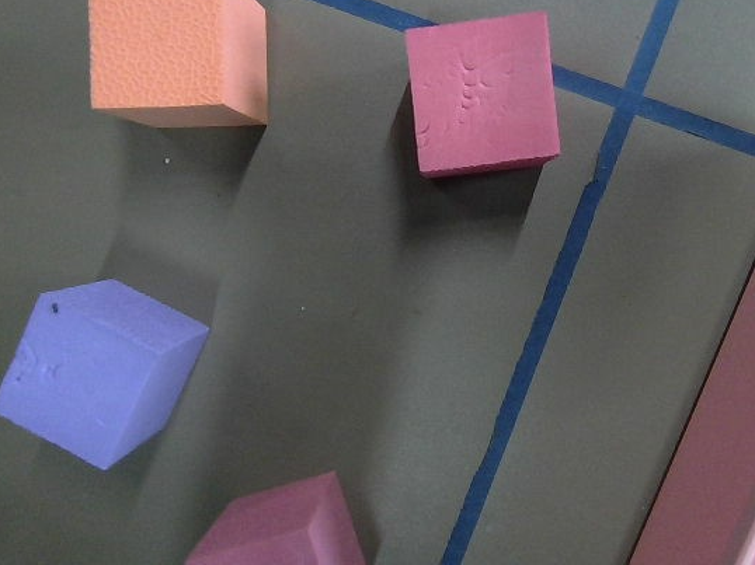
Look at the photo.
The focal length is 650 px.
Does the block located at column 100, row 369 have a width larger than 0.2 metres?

no

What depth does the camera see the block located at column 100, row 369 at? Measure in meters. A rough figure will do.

Somewhere near 0.29 metres.

